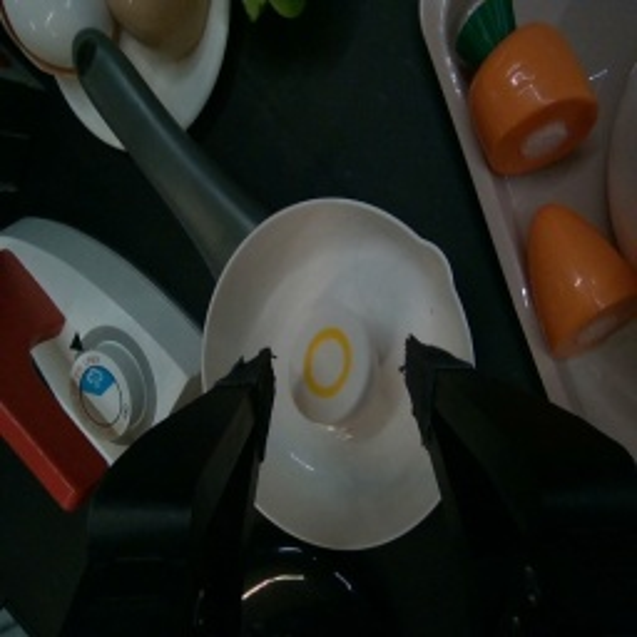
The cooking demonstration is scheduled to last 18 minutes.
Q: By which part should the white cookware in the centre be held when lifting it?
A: Handle
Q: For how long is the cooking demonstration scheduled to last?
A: 18 minutes
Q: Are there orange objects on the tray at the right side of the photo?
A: Yes, there are orange objects on the tray.
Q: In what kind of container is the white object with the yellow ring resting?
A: Pan
Q: Find the distance between point 528,474 and the camera. Round it. Reply in plain English.
A: Maybe 7 cm.
Q: distance camera the white pan at 274,488
Round it. Reply in plain English.
A: The depth is 19 cm.
